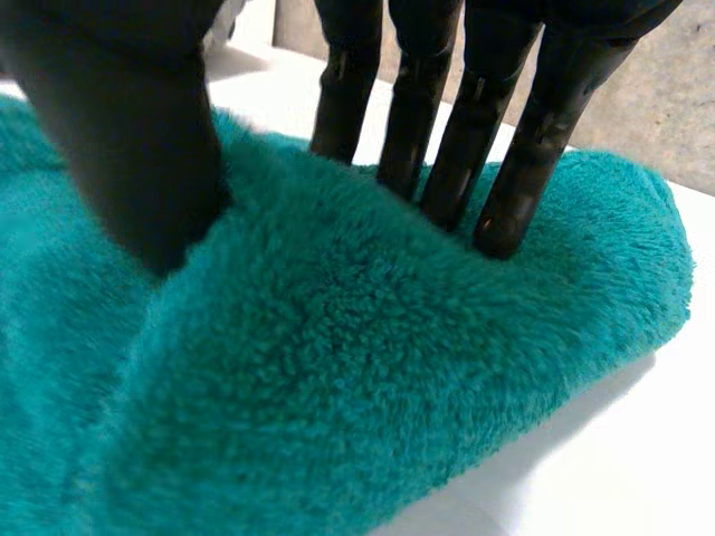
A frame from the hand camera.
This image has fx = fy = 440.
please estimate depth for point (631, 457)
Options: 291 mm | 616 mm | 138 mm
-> 138 mm
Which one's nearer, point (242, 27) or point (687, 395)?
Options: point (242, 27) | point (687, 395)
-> point (687, 395)
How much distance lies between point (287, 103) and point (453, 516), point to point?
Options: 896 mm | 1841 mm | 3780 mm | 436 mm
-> 436 mm
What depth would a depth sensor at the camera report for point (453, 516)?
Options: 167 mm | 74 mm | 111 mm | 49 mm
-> 111 mm
